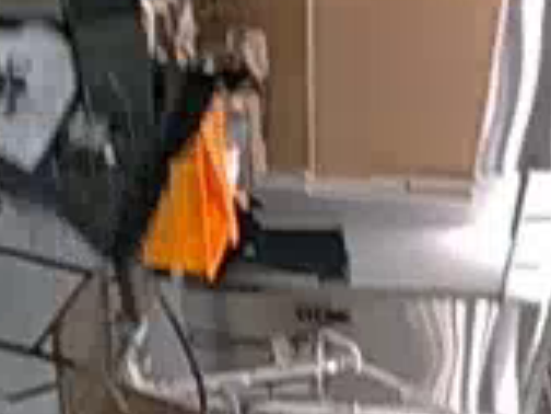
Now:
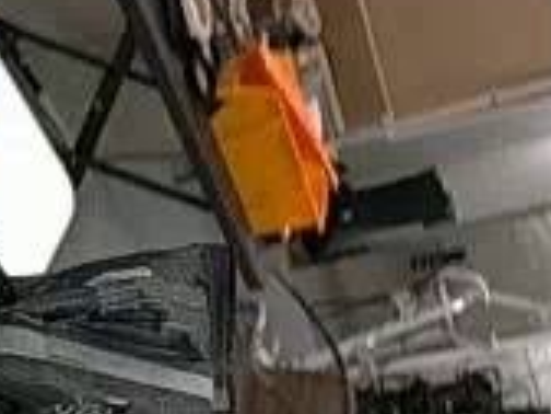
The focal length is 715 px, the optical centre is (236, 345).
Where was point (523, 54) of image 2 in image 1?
[442, 155]
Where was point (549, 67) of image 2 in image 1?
[463, 170]
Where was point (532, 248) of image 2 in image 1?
[412, 328]
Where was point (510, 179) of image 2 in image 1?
[406, 259]
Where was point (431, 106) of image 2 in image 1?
[350, 175]
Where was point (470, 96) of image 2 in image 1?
[388, 176]
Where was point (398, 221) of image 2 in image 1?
[296, 270]
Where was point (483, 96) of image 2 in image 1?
[399, 180]
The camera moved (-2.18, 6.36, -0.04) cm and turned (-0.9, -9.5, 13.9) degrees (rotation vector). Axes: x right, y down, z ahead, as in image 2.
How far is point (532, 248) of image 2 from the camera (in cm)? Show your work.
In image 1: (412, 328)
Lens distortion: small
With the camera's turn undone = (412, 328) rotated by (0.9, 9.5, -13.9) degrees = (532, 256)
Shift in y = 256 − 248 = 8 px, too small to triangulate
Depth ≈ 500.5 cm
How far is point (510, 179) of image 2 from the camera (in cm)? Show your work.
In image 1: (406, 259)
Lens distortion: small
With the camera's turn undone = (406, 259) rotated by (0.9, 9.5, -13.9) degrees = (508, 187)
Shift in y = 187 − 179 = 8 px, too small to triangulate
Depth ≈ 493.7 cm
